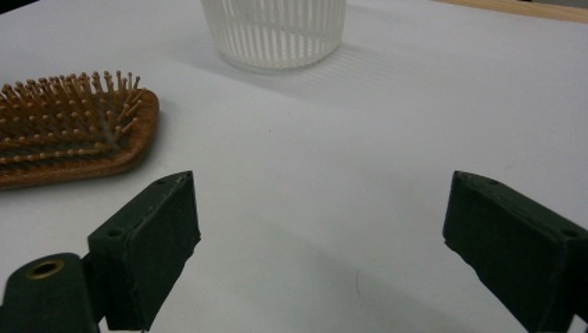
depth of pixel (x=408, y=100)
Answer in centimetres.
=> 22.6 centimetres
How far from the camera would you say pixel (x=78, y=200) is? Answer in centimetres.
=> 18.3 centimetres
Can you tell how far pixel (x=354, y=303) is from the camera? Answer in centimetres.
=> 13.4 centimetres
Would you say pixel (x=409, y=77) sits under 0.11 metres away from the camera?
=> no
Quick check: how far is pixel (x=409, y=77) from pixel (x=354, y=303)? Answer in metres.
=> 0.187 metres
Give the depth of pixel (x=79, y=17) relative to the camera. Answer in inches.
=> 14.6 inches
